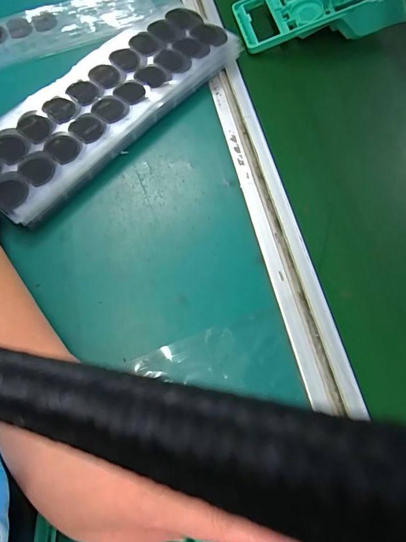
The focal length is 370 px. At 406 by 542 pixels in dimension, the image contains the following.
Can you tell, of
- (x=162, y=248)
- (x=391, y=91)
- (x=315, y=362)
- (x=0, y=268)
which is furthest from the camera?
(x=391, y=91)

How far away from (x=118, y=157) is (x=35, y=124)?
7.6 centimetres

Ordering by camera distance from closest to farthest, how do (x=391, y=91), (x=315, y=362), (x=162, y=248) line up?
(x=315, y=362)
(x=162, y=248)
(x=391, y=91)

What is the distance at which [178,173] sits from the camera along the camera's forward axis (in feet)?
1.094

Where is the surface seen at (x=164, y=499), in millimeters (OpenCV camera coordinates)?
(-18, 105, 177)

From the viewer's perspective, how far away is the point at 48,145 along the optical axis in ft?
1.026

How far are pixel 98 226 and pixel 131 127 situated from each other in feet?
0.313

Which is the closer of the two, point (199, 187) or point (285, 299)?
point (285, 299)

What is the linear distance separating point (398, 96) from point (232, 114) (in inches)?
13.09

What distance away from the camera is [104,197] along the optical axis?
323mm

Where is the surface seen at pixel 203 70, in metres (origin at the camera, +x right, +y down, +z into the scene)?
(0.001, -0.202, 0.361)

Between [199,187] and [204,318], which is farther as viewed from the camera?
[199,187]

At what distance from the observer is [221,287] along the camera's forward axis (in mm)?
294

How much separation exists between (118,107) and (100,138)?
4.0cm

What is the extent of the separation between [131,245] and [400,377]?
0.584 m

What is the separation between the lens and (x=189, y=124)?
1.172 ft

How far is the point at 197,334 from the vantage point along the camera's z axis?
27.6 cm

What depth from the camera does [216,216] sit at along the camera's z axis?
1.037 feet

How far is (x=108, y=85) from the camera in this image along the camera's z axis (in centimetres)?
33.9

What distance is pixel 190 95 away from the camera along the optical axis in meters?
0.367

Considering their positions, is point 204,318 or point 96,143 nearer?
point 204,318

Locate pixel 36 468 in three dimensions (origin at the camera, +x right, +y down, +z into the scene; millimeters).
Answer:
(-80, 95, 184)

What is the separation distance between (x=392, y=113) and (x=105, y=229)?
497 millimetres
